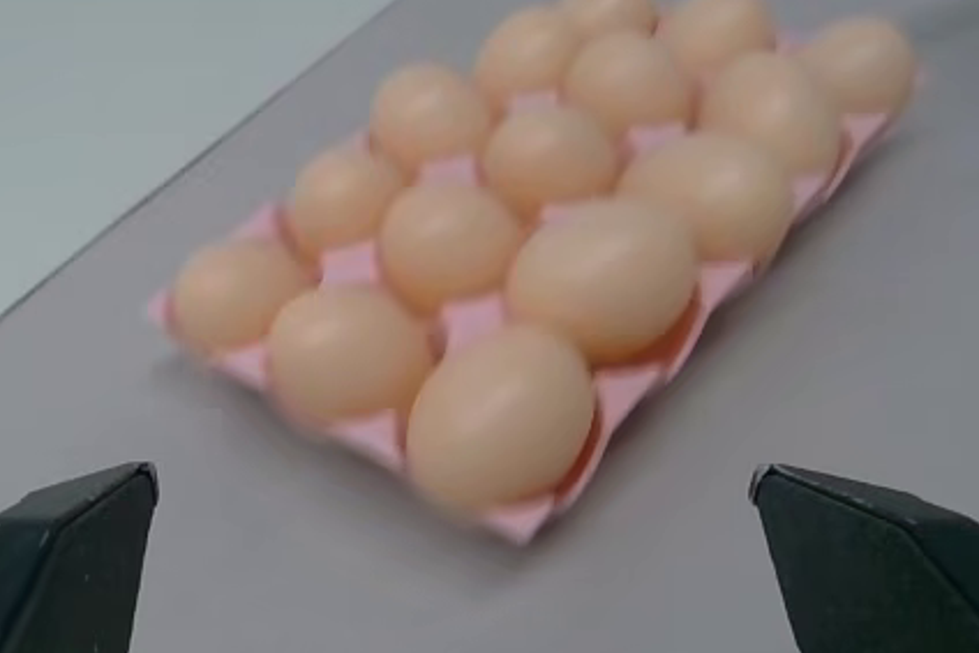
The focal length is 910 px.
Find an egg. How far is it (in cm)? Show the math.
Position in the image: (499, 423)
Edge pixels: (458, 508), (546, 330)
Size in pixels = sqrt((546 - 458)^2 + (508 - 330)^2) = 199 px
True size ≈ 4.7 cm
Distance from the camera = focal length * true size / size in pixels = 910 * 4.7 / 199 = 21.5 cm
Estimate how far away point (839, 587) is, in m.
0.087
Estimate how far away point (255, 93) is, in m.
0.391
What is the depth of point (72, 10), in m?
0.487
